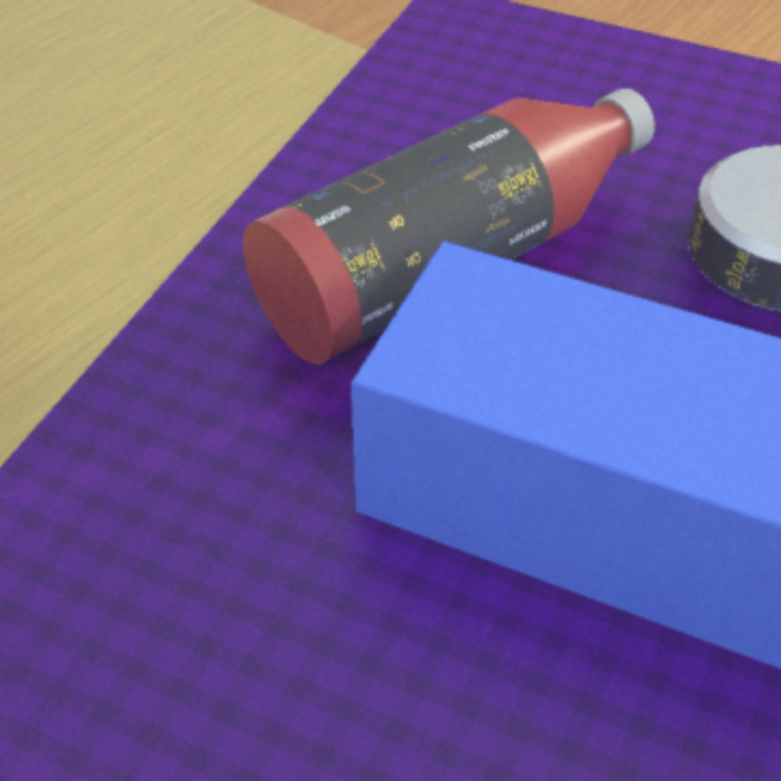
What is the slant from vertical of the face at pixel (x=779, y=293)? 0°
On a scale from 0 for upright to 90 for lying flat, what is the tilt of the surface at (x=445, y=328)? 90°
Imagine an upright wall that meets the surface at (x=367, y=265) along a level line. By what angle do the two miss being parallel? 39°
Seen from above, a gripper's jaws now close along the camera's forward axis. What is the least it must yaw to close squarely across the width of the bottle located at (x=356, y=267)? 38°
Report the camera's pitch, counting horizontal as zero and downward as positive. 48°
